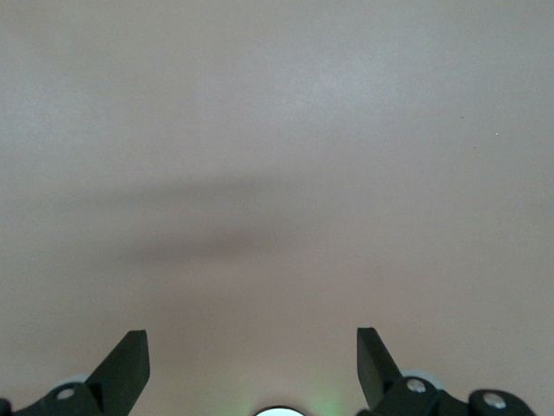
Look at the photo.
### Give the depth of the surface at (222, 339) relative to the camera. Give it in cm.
Approximately 69.5 cm

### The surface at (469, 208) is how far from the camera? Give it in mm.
Approximately 626 mm

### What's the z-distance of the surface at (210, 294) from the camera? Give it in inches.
Approximately 26.6 in

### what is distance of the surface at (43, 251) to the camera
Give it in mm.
Approximately 662 mm

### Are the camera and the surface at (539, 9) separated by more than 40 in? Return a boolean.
False

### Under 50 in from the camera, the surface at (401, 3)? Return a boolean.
True

